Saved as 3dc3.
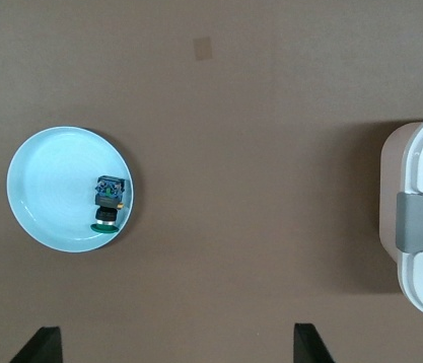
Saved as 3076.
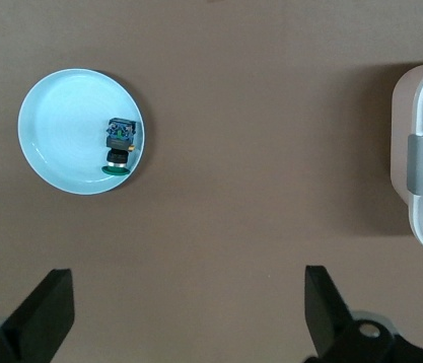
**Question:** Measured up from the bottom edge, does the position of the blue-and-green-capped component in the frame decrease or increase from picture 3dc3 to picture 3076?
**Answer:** increase

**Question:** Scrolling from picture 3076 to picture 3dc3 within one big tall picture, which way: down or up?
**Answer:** up

